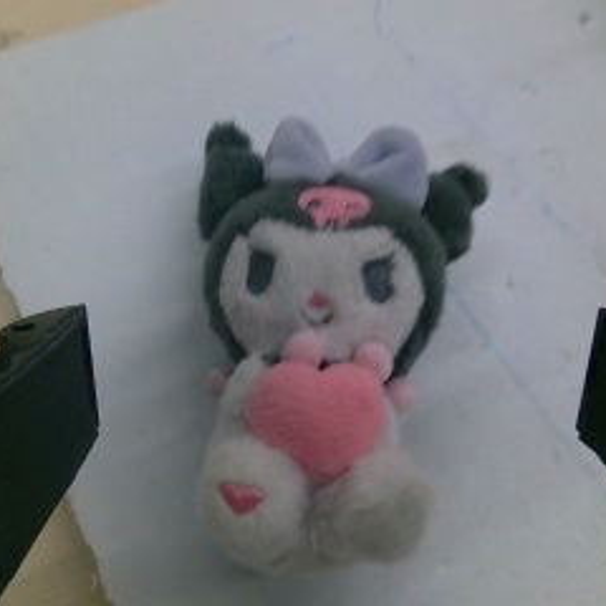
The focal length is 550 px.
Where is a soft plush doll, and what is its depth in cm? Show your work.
Location: (337, 236)
Edges: (306, 568), (346, 161)
Size in pixels = sqrt((346 - 306)^2 + (568 - 161)^2) = 409 px
Real size: about 10.4 cm
Depth = focal length * real size / size in pixels = 550 * 10.4 / 409 = 14.0 cm
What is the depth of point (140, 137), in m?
0.21
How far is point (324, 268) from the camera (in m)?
0.13
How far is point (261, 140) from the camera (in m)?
0.21
